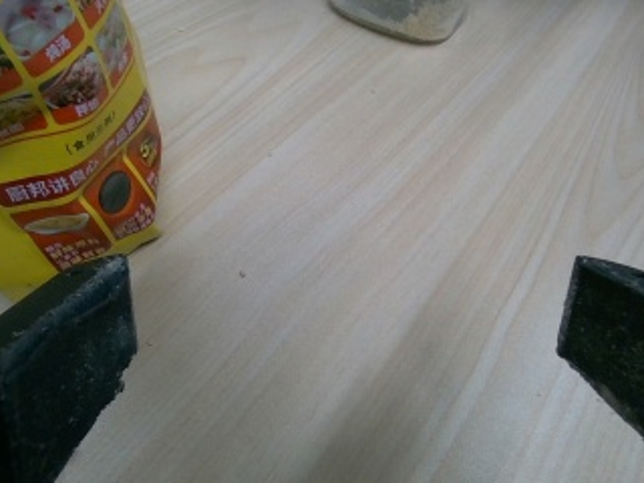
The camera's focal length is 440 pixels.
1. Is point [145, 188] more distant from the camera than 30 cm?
no
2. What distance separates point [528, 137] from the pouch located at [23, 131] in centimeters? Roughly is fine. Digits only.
19
